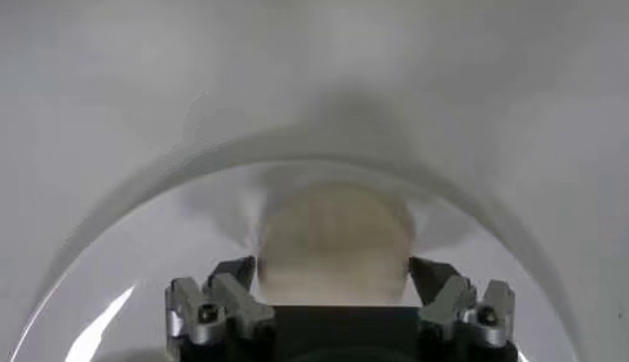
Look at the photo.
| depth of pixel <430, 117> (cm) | 25.6 |
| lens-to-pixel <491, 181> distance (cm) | 25.5 |
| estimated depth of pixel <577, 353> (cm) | 25.1 |
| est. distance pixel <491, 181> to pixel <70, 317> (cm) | 25.0 |
